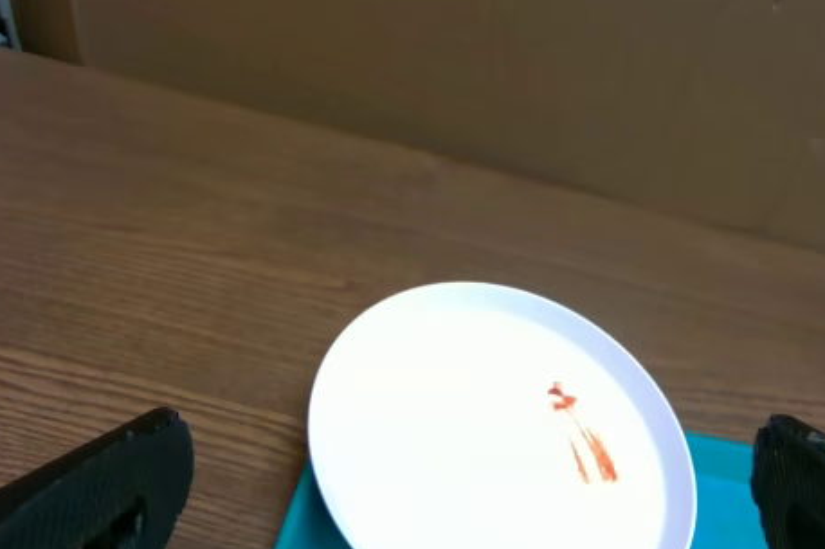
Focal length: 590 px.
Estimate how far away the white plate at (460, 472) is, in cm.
29.8
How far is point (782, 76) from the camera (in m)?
0.55
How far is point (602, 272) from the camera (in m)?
0.49
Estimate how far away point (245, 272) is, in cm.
38.8
